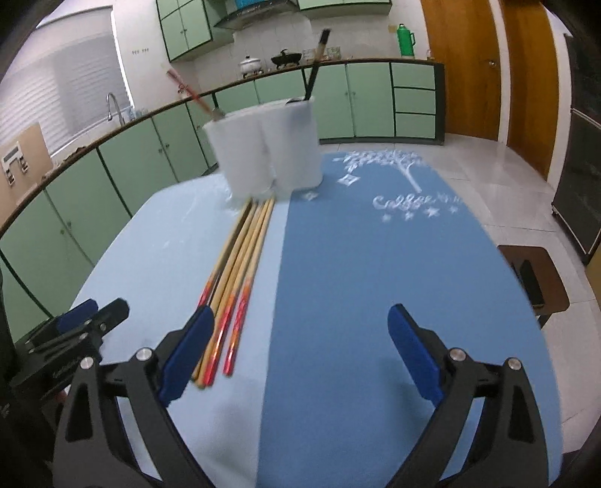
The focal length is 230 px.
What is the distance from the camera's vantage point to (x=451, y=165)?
1384mm

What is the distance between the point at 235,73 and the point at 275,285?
9.537 ft

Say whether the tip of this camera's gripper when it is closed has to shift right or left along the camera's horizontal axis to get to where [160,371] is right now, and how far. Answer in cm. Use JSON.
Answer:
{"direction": "left", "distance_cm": 4.7}

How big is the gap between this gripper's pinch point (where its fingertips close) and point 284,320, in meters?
0.050

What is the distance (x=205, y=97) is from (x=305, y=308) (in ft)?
7.777

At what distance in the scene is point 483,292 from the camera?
147mm

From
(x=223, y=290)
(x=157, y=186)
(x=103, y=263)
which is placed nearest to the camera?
(x=223, y=290)

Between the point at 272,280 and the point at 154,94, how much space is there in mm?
2645

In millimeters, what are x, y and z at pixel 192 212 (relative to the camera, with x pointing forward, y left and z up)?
(340, 175, 54)

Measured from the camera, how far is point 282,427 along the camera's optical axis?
11.0 cm

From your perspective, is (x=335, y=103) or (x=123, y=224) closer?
(x=123, y=224)

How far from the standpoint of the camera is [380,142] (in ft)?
6.062

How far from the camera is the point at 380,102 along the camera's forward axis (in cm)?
159.5

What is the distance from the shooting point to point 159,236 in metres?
0.308

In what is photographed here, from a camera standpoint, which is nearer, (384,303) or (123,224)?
(384,303)

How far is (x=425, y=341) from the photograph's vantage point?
7.7 cm

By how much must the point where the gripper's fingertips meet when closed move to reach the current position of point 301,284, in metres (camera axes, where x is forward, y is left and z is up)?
(0.067, 0.001, 0.003)

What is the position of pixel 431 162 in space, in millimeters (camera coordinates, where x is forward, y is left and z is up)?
(1446, -976, 624)

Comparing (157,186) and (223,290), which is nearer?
(223,290)

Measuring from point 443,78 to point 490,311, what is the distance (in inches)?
81.72

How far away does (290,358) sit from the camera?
0.147 m

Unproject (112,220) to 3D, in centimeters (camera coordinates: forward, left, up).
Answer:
(110.2, 120.6, 16.5)

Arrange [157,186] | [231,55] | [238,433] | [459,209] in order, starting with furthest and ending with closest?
[231,55]
[157,186]
[459,209]
[238,433]

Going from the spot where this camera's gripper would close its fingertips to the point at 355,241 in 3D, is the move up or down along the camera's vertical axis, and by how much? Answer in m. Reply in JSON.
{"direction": "up", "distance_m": 0.041}

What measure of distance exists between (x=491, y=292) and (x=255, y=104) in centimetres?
229.1

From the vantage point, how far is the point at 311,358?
0.476 feet

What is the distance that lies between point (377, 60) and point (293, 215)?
190.7cm
